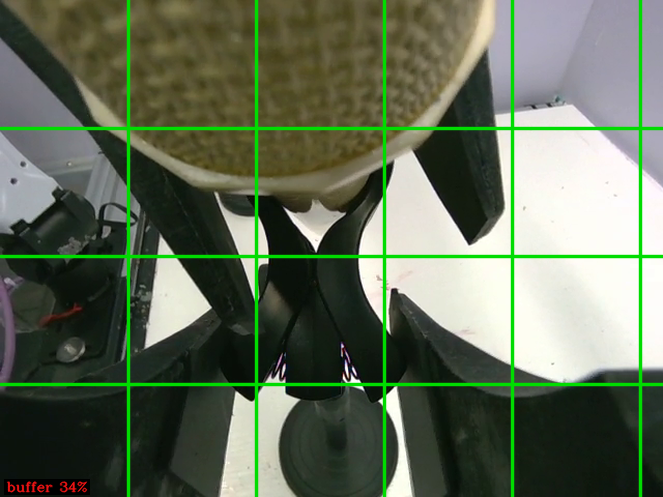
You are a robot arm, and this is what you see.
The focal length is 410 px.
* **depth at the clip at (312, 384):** 12.9 cm.
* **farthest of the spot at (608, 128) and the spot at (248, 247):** The spot at (608, 128).
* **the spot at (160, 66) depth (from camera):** 4.2 cm.
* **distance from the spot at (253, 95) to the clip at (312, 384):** 10.3 cm.
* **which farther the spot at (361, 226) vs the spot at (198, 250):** The spot at (361, 226).
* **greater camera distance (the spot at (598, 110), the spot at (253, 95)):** The spot at (598, 110).
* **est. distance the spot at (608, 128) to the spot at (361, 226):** 72.4 cm.
